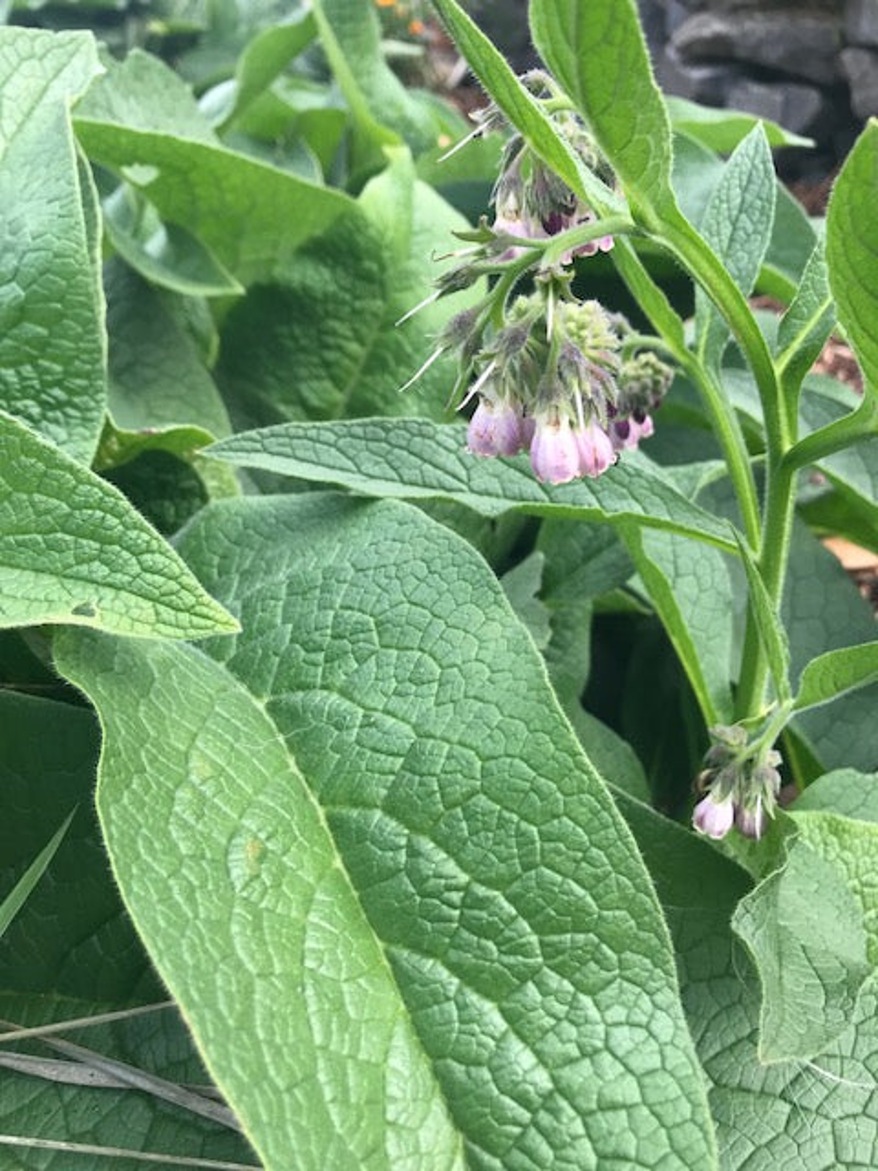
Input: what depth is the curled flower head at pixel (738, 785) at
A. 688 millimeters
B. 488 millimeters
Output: B
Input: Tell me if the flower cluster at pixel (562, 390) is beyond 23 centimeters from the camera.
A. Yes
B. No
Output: A
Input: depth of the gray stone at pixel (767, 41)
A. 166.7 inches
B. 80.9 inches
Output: B
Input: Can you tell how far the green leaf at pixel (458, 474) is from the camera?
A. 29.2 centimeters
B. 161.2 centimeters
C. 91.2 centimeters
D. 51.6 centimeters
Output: D
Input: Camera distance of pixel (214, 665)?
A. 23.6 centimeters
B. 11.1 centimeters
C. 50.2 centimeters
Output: C
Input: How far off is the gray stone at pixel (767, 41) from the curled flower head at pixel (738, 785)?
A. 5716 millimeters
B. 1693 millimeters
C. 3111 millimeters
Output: B
